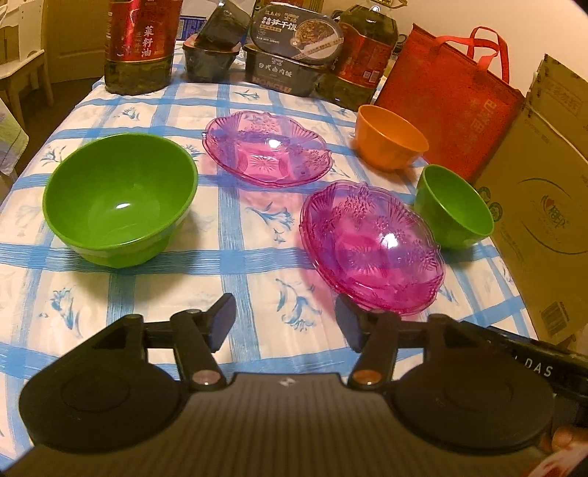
Operator: The red bag near (448, 99) closer than the green bowl near (118, 202)? (yes/no)
Robot: No.
Operator: Distance of the blue-checked tablecloth near (235, 228) from the lens? Roughly is fine.
Robot: Its depth is about 30 cm.
Operator: Camera-to-single pink plate near (268, 147) range? Roughly is fine.
Robot: The camera is 42 cm from the single pink plate near (268, 147).
Operator: What's the distance from my viewpoint to pixel (162, 37)? Roughly is fine.
Robot: I'd say 39 cm.
Operator: Tell me the distance between the green bowl near (118, 202) and the blue-checked tablecloth near (235, 228). Roughly is fine.
Robot: 14 cm
